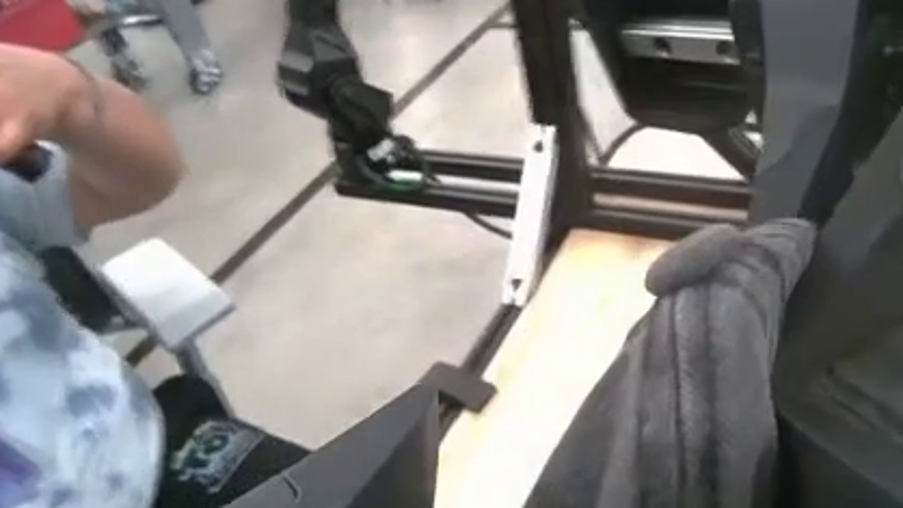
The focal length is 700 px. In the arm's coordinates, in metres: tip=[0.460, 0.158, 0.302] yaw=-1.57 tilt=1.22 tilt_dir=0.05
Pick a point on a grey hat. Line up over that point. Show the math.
Grey hat: pixel (666, 442)
Spot straight below the gripper: (594, 409)
Gap right in the picture: about 0.010 m
Gap up in the picture: about -0.013 m
Picture right, in the arm's axes = (cos(yaw), sin(yaw)) = (cos(-1.57), sin(-1.57)) = (0.001, -1.000)
Picture up, in the arm's axes = (-sin(yaw), cos(yaw)) = (1.000, 0.001)
Move = gap right * picture right + gap up * picture up = 0.010 * (0.001, -1.000) + (-0.013) * (1.000, 0.001) = (-0.013, -0.010) m
Target = tip + move = (0.460, 0.158) + (-0.013, -0.010) = (0.447, 0.148) m
Distance to move = sqrt((-0.013)^2 + (-0.010)^2) = 0.016 m
Lined up to begin with (within 0.02 m)? 0.016 < 0.02, so yes
